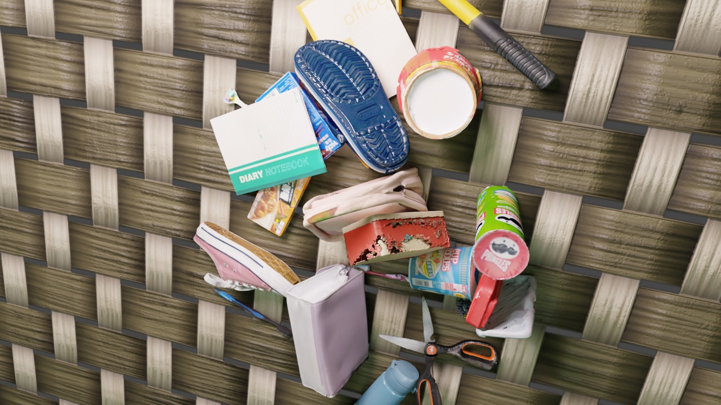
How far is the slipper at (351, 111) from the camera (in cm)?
84.1
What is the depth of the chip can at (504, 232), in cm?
77.7
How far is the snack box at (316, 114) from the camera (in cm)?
89.7
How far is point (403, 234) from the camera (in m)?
0.77
